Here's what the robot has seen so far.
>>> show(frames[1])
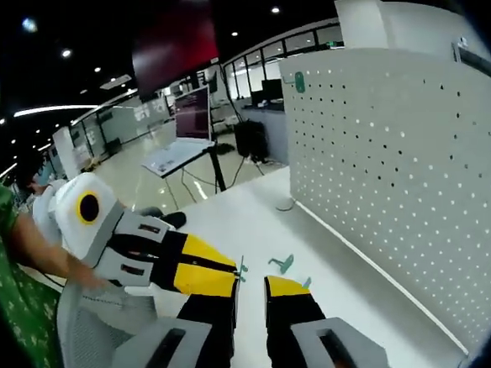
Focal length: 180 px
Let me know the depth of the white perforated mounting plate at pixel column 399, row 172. 0.18 m.
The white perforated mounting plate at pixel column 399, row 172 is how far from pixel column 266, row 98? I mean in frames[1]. It comes to 2.78 m.
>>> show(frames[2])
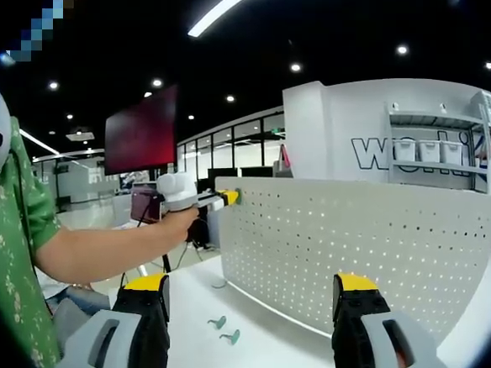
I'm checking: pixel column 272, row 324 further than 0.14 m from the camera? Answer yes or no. yes
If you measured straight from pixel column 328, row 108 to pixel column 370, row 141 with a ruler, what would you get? My estimate is 0.86 m.
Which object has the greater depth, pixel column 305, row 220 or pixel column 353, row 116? Pixel column 353, row 116 is farther.
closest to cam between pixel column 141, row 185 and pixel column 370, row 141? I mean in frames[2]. That would be pixel column 141, row 185.
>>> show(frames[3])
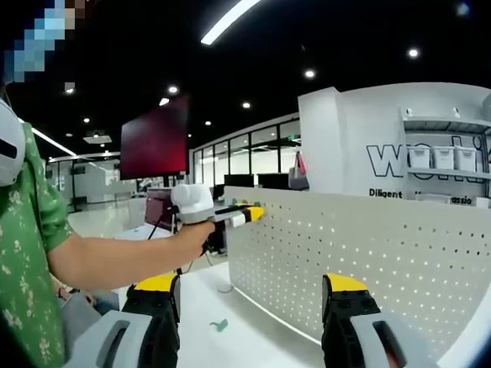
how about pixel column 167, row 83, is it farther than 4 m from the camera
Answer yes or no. no
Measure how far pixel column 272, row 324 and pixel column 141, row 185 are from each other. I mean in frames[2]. I get 0.91 m.
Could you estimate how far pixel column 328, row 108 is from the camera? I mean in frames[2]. 2.42 m or so.
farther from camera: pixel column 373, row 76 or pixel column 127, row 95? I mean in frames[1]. I'd go with pixel column 127, row 95.
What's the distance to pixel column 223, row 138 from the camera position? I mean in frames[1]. 4.12 m, roughly.
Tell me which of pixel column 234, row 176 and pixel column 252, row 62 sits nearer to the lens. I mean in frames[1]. Pixel column 234, row 176 is in front.
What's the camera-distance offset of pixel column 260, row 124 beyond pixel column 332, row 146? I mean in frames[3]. Pixel column 260, row 124 sits 2.25 m further back.
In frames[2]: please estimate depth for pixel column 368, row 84 Depth: 1.90 m.
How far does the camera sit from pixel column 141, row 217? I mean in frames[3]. Around 3.56 m.
